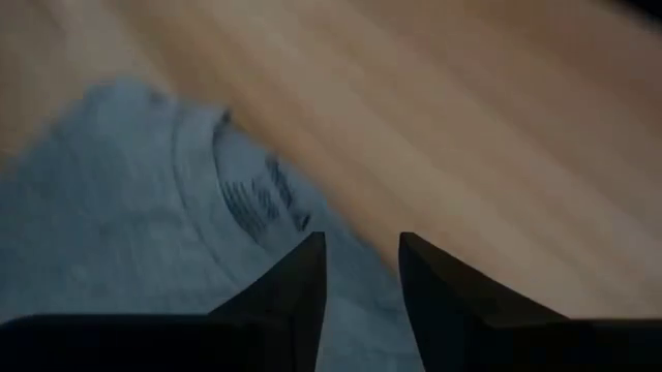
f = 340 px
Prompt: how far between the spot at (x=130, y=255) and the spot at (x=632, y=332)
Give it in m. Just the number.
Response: 0.206

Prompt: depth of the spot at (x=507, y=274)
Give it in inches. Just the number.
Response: 6.8

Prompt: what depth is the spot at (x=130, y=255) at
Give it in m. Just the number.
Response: 0.183

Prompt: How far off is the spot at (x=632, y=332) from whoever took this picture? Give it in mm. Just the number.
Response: 35

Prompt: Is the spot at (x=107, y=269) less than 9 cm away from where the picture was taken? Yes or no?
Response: no

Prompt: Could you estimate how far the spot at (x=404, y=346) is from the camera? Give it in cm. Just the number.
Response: 15.9

